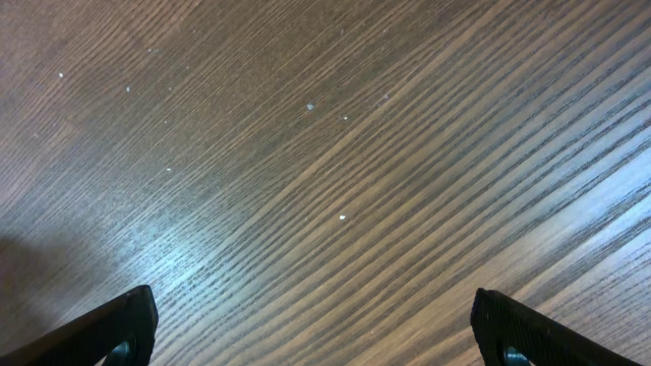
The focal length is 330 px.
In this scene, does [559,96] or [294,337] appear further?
[294,337]

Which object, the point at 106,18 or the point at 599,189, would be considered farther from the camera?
the point at 106,18

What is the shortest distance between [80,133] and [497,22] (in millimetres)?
265

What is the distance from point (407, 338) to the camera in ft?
0.639

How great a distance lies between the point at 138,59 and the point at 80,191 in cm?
9.8

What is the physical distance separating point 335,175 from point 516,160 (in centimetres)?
9.9

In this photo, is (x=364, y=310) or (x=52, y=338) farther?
(x=364, y=310)

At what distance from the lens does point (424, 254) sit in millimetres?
190

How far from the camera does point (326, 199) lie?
196 mm

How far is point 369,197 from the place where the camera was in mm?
192

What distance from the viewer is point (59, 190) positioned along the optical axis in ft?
0.739

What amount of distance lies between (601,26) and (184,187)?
249 mm

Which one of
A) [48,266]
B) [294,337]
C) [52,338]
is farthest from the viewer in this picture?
[48,266]

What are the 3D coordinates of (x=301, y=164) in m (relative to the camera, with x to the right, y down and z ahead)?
(-0.012, -0.011, 0.197)

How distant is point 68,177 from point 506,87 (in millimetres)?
280

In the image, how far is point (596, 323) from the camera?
0.178 m

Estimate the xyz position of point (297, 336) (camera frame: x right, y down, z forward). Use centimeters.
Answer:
(-1.6, 9.6, 20.6)

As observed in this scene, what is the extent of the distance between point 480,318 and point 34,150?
28.5cm

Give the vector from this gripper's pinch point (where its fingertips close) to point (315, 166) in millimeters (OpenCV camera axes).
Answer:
(-4, -44, 101)

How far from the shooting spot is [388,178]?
19.0cm

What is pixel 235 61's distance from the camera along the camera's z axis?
19.9 cm

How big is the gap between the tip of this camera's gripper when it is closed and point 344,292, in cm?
11.0

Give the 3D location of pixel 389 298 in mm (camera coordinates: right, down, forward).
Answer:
(39, 69, 195)

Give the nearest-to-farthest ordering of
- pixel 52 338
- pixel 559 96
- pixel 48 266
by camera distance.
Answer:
pixel 52 338 < pixel 559 96 < pixel 48 266

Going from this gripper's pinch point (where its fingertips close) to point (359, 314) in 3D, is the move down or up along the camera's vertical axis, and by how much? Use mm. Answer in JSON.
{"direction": "down", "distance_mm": 45}

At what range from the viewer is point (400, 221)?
19.0cm

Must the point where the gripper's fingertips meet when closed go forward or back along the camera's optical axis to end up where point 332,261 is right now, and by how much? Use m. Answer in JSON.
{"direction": "forward", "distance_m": 0.104}
